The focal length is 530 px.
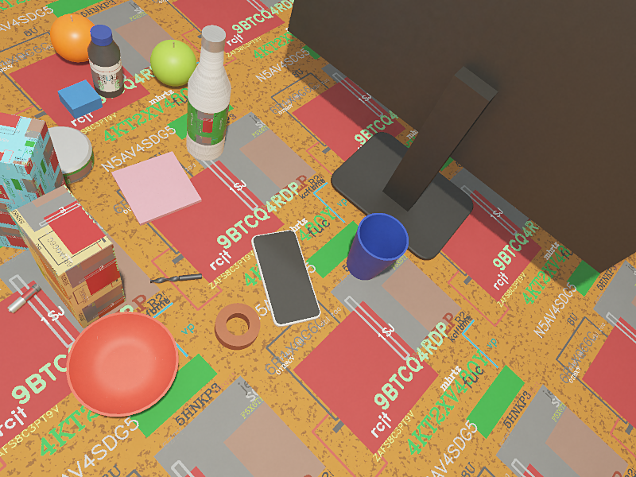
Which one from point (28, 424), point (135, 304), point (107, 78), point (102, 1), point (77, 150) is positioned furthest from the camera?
point (102, 1)

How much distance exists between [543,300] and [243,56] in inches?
26.87

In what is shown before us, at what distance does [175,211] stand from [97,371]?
0.254 metres

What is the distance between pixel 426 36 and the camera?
0.686 metres

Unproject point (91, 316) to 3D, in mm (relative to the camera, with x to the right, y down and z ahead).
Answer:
(-290, 100, 679)

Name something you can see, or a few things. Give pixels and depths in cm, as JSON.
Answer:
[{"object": "box", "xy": [71, 254], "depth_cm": 55.6}, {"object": "tile", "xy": [156, 188], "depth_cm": 80.4}, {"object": "battery", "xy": [24, 298], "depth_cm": 68.1}]

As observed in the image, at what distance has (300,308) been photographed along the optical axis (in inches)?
30.09

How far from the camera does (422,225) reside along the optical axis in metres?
0.882

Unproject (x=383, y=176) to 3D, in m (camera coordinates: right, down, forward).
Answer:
(0.113, -0.107, 0.912)

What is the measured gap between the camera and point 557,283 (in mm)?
903

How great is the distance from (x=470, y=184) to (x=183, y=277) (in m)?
0.535

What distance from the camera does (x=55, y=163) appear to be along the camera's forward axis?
24.84 inches

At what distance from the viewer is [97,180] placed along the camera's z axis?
31.23 inches

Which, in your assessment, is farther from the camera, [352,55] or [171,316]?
[352,55]

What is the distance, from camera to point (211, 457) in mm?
654

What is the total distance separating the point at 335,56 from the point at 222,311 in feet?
1.364

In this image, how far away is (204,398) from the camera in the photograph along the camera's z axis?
684 millimetres

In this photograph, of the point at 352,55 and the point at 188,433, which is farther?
the point at 352,55
